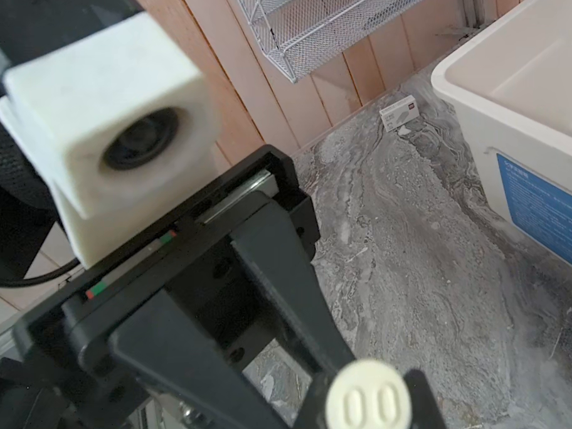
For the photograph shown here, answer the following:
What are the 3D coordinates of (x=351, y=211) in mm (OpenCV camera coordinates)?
(87, -5, 543)

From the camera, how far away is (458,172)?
49.5cm

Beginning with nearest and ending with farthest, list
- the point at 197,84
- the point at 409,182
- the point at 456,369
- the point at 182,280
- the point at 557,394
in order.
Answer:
the point at 197,84, the point at 182,280, the point at 557,394, the point at 456,369, the point at 409,182

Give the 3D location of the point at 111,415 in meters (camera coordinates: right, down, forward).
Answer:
(-0.056, 0.062, 0.166)

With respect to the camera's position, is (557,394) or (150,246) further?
(557,394)

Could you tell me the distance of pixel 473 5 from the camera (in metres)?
0.696

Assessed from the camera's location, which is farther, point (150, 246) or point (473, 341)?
point (473, 341)

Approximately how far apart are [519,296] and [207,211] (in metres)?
0.328

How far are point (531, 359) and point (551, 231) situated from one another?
10.3 cm

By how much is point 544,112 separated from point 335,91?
0.380 metres

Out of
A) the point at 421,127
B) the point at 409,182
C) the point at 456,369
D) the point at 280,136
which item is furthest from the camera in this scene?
the point at 280,136

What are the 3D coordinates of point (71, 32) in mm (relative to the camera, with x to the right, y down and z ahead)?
(-42, -35, 90)

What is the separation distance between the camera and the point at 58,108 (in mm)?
84

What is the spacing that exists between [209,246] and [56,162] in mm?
68

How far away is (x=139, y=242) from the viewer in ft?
0.514

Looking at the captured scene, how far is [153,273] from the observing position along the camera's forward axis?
14.6 centimetres

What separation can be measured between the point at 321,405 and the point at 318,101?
67.7cm

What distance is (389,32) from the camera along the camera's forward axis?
2.284ft

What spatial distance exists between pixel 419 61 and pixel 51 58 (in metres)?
0.766

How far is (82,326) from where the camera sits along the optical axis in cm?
14.0

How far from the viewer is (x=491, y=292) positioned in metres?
0.387

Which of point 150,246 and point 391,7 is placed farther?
point 391,7

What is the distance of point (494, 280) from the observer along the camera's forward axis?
39.3 centimetres
